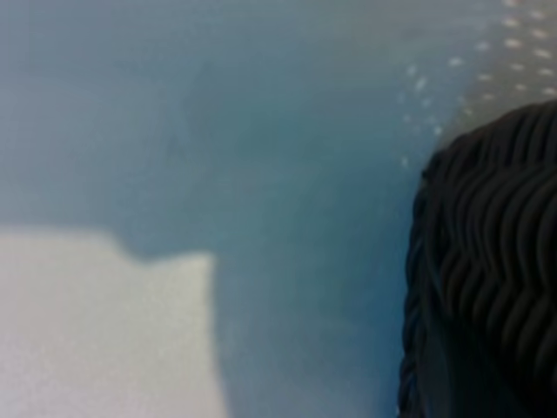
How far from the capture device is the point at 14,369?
0.581 feet

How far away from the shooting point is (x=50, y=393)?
7.26 inches
